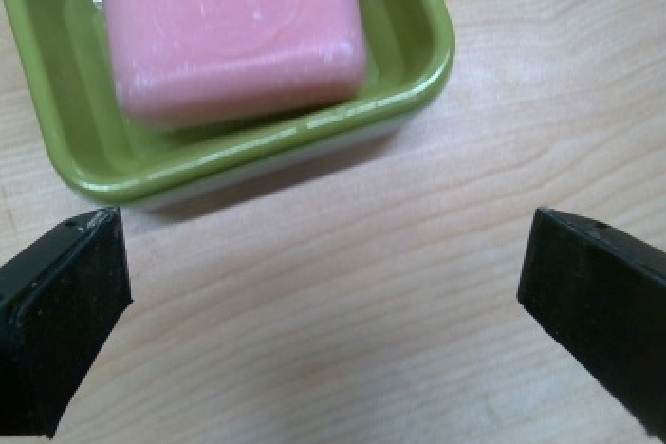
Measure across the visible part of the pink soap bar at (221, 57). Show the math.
True size ≈ 7.2 cm
Edge pixels: (112, 57), (365, 57)
Apparent size = 365 − 112 = 253 px
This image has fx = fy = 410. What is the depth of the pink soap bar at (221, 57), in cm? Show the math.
Distance = focal length × true size / apparent size = 410 × 7.2 / 253 = 11.7 cm
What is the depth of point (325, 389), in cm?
15.4
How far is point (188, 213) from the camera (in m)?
0.158
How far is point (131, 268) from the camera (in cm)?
15.7
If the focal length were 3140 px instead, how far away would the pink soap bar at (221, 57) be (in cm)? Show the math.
Distance = focal length × true size / apparent size = 3140 × 7.2 / 253 = 89.4 cm
